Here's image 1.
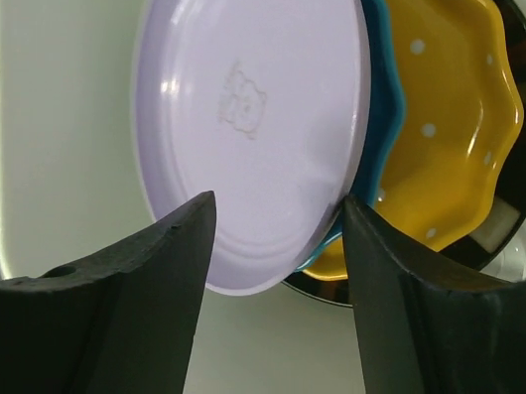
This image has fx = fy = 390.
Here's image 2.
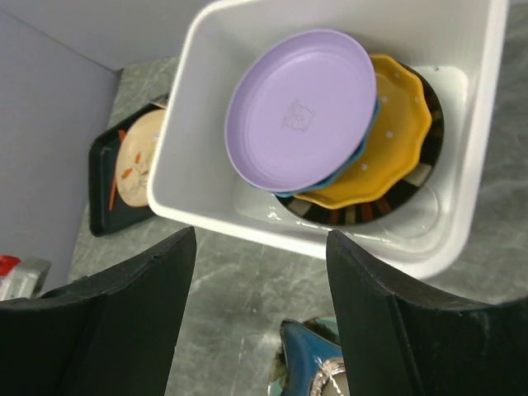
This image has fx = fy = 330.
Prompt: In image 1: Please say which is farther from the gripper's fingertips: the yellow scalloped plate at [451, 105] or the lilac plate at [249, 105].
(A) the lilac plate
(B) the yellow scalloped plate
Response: B

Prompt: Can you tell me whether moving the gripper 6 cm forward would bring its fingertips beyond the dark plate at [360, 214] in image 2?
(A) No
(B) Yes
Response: A

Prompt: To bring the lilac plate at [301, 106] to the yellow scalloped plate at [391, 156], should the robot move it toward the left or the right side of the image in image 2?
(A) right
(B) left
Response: A

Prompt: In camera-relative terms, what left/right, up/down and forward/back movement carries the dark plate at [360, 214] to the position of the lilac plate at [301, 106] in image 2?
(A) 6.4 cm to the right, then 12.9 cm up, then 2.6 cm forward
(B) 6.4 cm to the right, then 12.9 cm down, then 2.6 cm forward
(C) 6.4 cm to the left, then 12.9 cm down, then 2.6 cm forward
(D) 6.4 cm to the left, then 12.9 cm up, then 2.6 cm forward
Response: D

